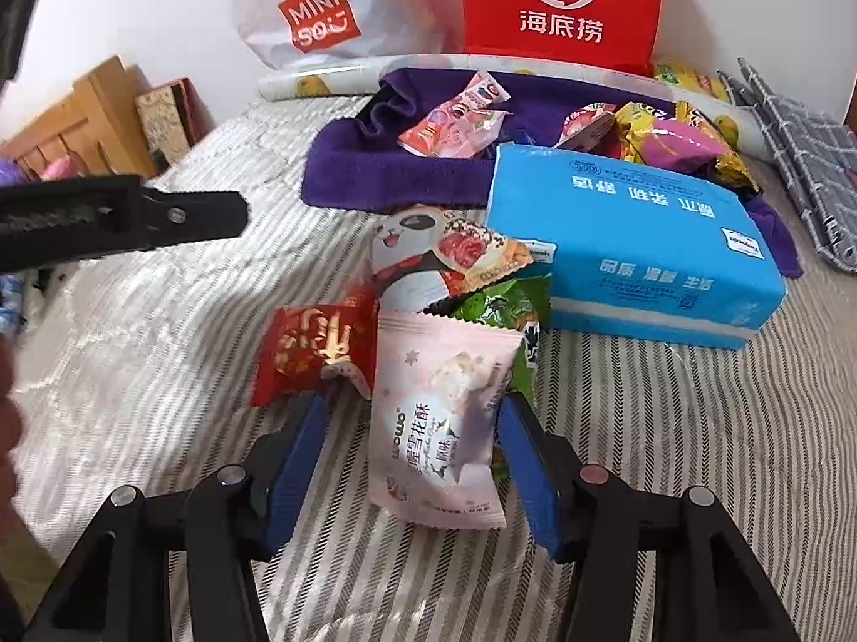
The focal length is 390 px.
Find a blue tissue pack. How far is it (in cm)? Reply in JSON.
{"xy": [649, 253], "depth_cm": 13.5}
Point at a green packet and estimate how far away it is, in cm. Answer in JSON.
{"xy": [513, 303], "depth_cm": 12.8}
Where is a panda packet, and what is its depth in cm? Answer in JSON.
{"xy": [430, 255], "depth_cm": 14.1}
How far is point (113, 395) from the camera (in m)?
0.174
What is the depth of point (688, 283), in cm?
13.5
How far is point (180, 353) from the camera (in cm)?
19.1
